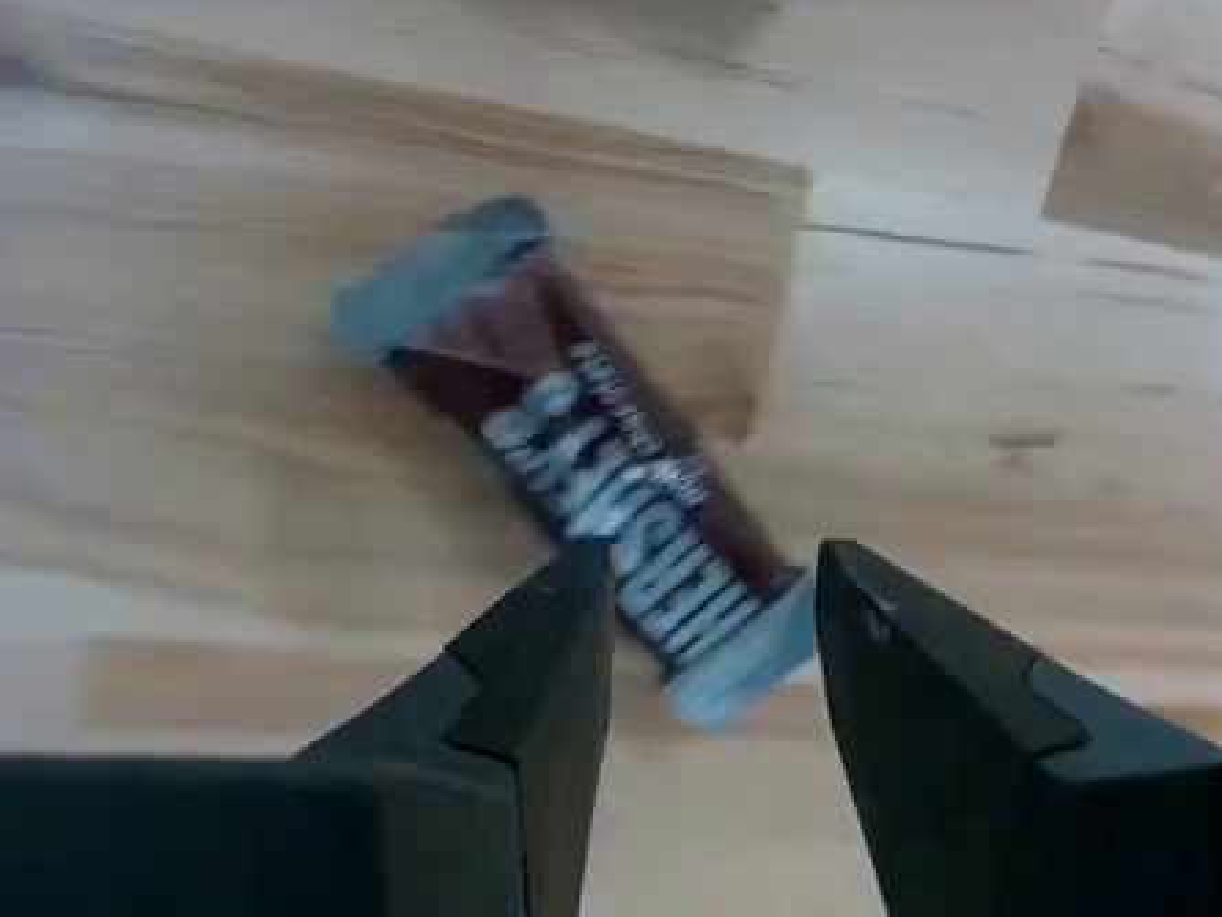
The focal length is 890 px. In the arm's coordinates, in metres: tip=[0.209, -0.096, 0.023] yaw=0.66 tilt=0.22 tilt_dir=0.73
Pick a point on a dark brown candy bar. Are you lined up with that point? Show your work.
Dark brown candy bar: pixel (594, 490)
Going straight down, the gripper lands at: (681, 514)
Offset right in the image: about -0.012 m
Offset up in the image: about 0.004 m
Image right, in the arm's axes = (cos(yaw), sin(yaw)) = (cos(0.66), sin(0.66)) = (0.790, 0.613)
Image up, in the arm's axes = (-sin(yaw), cos(yaw)) = (-0.613, 0.790)
Move = offset right * image right + offset up * image up = -0.012 * (0.790, 0.613) + 0.004 * (-0.613, 0.790) = (-0.012, -0.004) m
Goal = tip + move = (0.209, -0.096) + (-0.012, -0.004) = (0.197, -0.100) m
Length of the move = sqrt((-0.012)^2 + (-0.004)^2) = 0.013 m
Lined up (within 0.02 m)? 0.013 < 0.02, so yes
